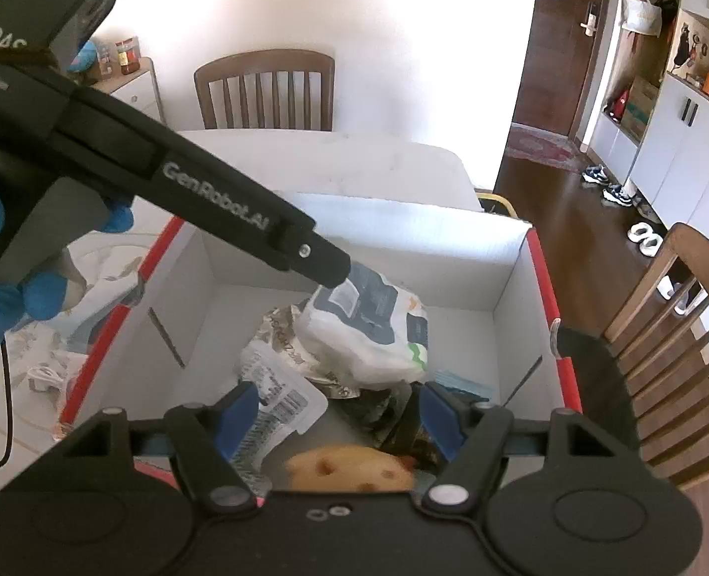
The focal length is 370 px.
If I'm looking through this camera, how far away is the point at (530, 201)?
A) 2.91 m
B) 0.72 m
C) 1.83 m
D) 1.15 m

C

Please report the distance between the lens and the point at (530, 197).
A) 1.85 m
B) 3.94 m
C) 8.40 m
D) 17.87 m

A

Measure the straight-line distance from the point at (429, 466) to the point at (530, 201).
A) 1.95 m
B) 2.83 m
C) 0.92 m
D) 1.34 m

A

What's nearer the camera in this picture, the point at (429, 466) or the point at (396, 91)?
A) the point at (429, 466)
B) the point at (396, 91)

A

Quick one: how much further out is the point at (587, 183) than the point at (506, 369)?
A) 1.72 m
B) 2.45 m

A

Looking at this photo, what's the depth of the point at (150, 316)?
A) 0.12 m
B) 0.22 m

B

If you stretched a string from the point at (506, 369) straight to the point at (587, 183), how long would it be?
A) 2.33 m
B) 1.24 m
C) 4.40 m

A

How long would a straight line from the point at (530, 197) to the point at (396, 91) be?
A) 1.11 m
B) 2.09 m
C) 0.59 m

A

